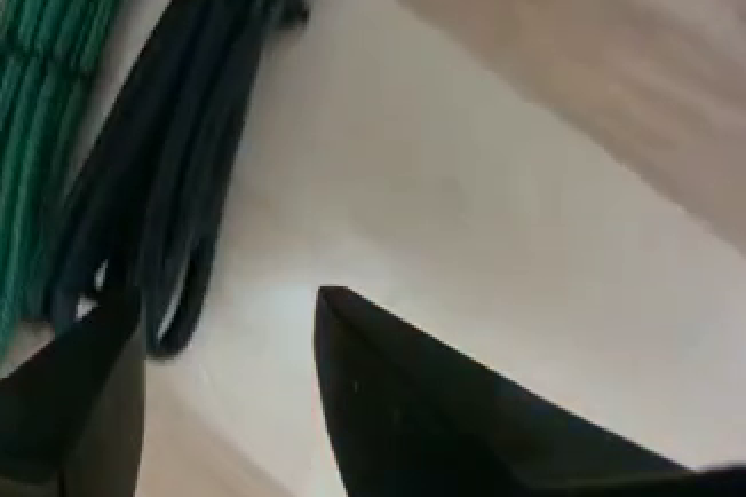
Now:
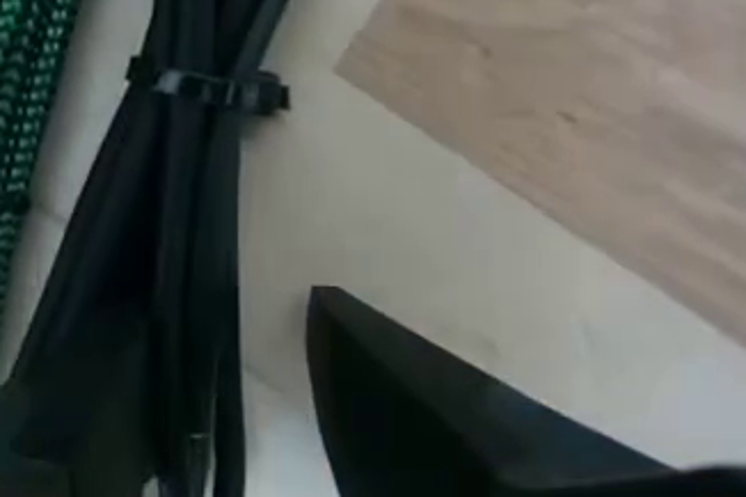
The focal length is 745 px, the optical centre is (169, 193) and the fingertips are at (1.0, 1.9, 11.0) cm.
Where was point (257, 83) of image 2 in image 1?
out of view
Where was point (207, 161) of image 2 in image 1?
[222, 72]
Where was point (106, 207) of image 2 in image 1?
[148, 93]
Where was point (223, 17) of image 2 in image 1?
out of view
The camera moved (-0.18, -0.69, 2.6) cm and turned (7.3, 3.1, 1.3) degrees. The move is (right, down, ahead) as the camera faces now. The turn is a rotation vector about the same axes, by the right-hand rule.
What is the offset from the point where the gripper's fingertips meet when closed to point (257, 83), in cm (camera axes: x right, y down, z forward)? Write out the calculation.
In image 1: out of view, so can't triangulate
Estimated depth ~ 10.0 cm
Right of the camera = (x - centre x) * depth / focal length = (257 - 169) * 10.0 / 745 = 1.2 cm
Down from the camera = (y - centre y) * depth / focal length = (83 - 193) * 10.0 / 745 = -1.5 cm
From the fingertips = (right, down, depth) - fingertips = (1.2, -1.5, 10.0) - (1.0, 1.9, 11.0) = (0.2, -3.4, -1.0) cm
If I closed now, would that point be between the fingertips? no
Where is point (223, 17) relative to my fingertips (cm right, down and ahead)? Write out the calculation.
In image 1: out of view, so can't triangulate
Estimated depth ~ 9.9 cm
Right of the camera = (x - centre x) * depth / focal length = (223 - 169) * 9.9 / 745 = 0.7 cm
Down from the camera = (y - centre y) * depth / focal length = (17 - 193) * 9.9 / 745 = -2.3 cm
From the fingertips = (right, down, depth) - fingertips = (0.7, -2.3, 9.9) - (1.0, 1.9, 11.0) = (-0.3, -4.2, -1.1) cm
If I closed now, would that point be between the fingertips? no
